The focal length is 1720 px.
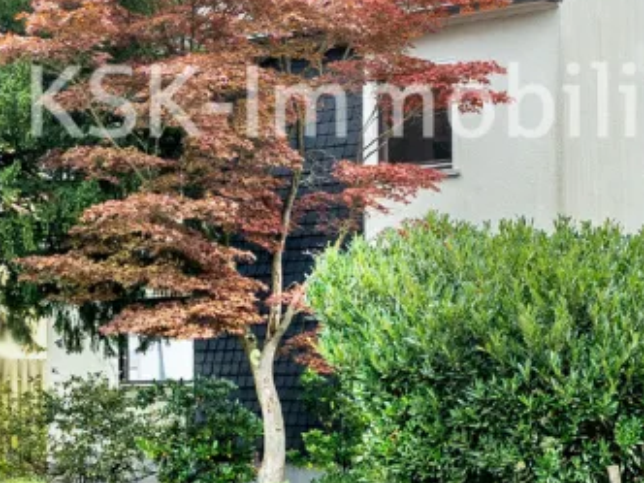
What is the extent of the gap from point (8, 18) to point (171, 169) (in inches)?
120

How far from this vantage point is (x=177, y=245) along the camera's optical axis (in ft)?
59.6

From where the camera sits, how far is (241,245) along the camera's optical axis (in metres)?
21.5

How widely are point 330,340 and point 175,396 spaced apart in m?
5.17

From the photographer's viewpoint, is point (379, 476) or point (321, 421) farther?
point (321, 421)

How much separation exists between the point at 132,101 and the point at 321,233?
3.66 m

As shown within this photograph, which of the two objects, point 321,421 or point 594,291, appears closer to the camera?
point 594,291

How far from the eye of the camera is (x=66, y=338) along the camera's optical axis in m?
20.2

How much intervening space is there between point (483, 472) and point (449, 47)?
311 inches

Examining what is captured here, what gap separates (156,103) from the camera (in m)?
18.1

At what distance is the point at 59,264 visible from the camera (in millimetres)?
18167

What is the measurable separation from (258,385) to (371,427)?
14.4 feet

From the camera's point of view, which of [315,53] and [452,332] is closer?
[452,332]

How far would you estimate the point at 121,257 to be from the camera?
18.5 meters

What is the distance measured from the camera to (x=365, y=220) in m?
21.0

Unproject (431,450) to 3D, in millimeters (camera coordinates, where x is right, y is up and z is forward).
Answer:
(916, -1745, 14514)

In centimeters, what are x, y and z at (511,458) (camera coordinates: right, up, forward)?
(154, -176, 1412)

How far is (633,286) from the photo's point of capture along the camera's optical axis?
14.2m

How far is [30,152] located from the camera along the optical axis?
1978 cm

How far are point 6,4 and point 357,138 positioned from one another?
458 cm

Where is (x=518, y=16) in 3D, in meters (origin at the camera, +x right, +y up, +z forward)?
(2.36, 2.70, 20.44)
